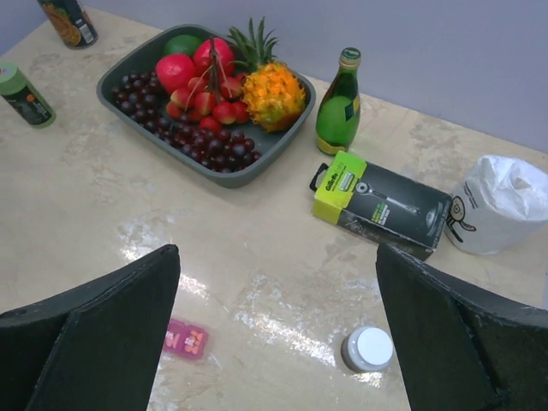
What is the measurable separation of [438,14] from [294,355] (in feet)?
1.712

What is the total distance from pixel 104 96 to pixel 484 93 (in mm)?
641

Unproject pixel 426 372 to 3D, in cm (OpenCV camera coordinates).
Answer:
(4.3, 4.7, 9.7)

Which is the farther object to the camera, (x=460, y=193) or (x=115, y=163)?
(x=115, y=163)

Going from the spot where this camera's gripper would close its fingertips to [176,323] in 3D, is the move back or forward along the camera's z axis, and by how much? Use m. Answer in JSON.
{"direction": "forward", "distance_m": 0.295}

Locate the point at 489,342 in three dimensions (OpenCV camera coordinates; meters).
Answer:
(0.042, 0.027, 0.067)

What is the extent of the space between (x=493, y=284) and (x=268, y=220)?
34.4 centimetres

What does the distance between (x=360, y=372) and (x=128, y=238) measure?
0.385 meters

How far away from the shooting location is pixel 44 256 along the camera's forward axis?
1.655 feet

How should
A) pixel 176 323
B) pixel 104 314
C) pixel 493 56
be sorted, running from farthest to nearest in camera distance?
pixel 493 56 → pixel 176 323 → pixel 104 314

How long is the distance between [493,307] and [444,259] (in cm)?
47.1

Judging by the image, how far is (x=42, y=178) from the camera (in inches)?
22.39

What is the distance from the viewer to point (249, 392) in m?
0.421

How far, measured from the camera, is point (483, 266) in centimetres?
49.5

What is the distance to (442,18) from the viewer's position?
0.486 m

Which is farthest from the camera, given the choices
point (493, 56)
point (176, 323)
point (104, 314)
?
point (493, 56)

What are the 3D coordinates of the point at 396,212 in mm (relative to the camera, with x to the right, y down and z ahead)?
(163, 3, 477)

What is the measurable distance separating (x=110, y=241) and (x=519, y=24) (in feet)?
2.165

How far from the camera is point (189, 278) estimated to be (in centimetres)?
48.8

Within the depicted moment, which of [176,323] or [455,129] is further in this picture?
[455,129]

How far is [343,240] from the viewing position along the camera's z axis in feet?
1.692

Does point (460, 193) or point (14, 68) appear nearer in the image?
point (460, 193)

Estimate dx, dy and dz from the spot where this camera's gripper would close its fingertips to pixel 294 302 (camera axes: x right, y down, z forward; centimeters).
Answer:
(2.0, 11.1, 32.3)

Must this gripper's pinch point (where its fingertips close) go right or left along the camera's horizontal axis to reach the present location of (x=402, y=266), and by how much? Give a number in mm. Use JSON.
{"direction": "right", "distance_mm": 44}

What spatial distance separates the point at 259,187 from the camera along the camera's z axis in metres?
0.559

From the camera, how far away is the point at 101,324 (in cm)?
8.5

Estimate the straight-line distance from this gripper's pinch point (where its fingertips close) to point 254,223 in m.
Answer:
0.382
